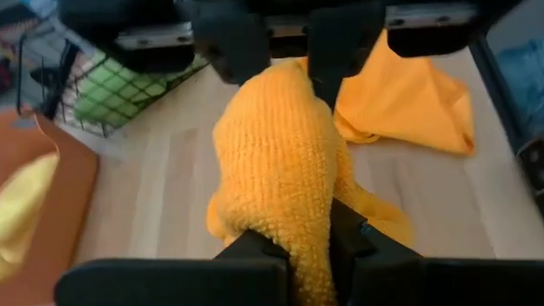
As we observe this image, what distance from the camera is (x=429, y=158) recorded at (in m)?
0.304

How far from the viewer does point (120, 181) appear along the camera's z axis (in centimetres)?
44.6

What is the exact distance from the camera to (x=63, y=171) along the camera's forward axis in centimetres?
40.0

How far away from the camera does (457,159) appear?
11.57 inches

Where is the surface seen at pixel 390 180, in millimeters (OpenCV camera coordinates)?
(130, 30, 308)

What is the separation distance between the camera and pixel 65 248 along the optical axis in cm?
39.3

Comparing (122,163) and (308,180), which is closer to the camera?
(308,180)

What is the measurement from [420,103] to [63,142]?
0.483 metres

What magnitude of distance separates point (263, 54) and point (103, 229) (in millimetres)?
418

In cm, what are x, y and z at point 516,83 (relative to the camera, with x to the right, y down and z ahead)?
(26.8, -7.6, 30.6)

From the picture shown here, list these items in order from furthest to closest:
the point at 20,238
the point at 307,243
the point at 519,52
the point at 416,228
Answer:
the point at 20,238
the point at 519,52
the point at 416,228
the point at 307,243

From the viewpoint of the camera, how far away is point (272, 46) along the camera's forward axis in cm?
13.9

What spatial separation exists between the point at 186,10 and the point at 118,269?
0.127 meters

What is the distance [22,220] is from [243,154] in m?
0.453

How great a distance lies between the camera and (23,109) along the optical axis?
394mm

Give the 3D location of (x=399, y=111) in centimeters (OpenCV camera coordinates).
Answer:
(14.4, -4.7, 31.6)

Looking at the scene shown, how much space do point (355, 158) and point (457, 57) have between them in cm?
17.8

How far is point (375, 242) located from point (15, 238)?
478 mm

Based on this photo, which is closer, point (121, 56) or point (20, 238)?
point (121, 56)

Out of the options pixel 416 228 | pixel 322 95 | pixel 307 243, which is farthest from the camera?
pixel 416 228

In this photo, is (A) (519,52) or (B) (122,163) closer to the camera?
(A) (519,52)

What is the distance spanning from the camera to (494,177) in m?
0.276

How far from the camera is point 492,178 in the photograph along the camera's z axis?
27.6 centimetres
